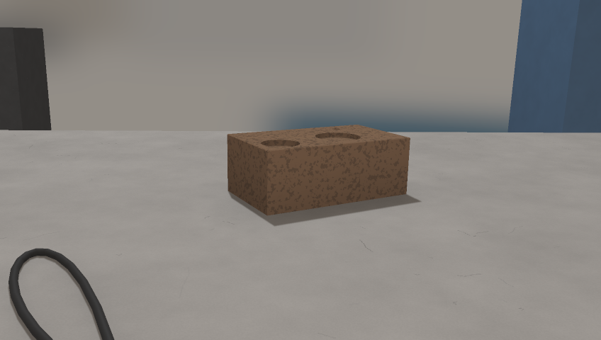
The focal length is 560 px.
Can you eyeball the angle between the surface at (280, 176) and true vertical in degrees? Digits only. 0
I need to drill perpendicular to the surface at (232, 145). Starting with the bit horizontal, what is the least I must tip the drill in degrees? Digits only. 0
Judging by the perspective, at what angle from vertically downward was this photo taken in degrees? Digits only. 76
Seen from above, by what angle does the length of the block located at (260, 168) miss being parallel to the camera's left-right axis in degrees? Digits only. 30
